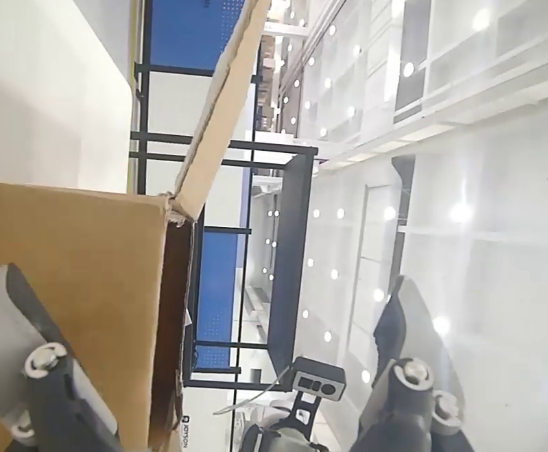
The surface at (224,18): more than 6 meters from the lens or not?
No

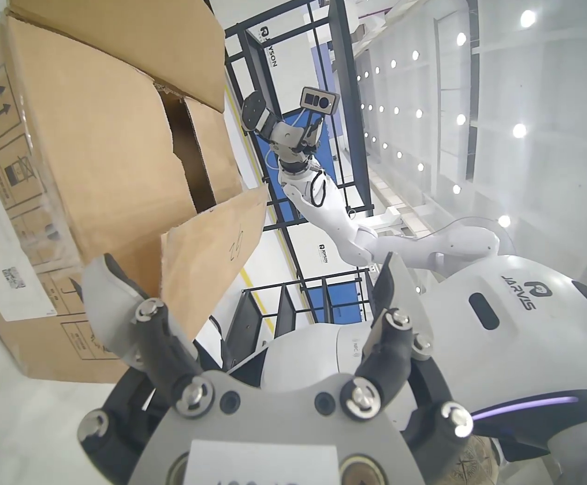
The surface at (121,137): more than 0.4 meters from the lens or not?
No

